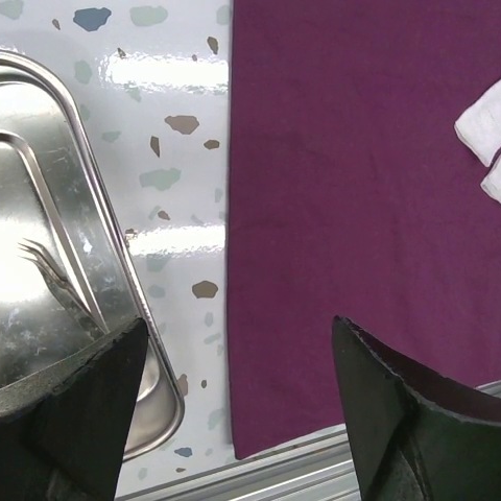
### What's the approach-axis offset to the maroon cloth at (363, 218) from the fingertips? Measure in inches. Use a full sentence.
Depth-wise, along the approach, the maroon cloth at (363, 218) lies in front of the fingers by 6.1in.

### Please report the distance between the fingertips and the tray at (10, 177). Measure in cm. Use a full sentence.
Right now, the tray at (10, 177) is 16.9cm from the gripper tips.

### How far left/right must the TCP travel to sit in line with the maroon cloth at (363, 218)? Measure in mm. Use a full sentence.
The off-center distance of the maroon cloth at (363, 218) from the gripper centerline is 90mm to the right.

